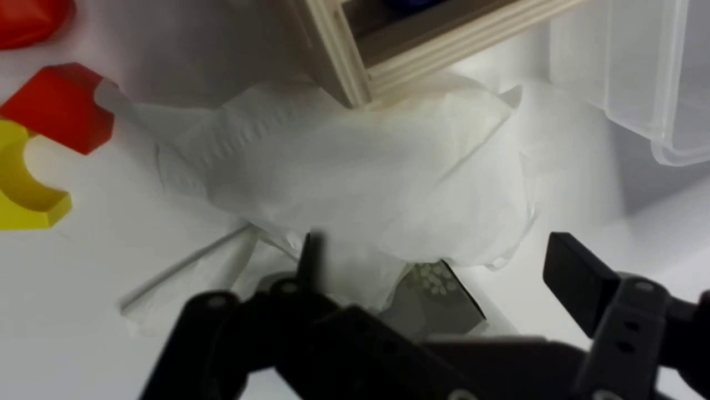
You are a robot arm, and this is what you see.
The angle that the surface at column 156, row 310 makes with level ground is 1 deg.
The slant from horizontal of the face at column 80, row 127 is 6 deg.
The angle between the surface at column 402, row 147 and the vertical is 85 deg.
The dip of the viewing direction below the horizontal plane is 65 deg.
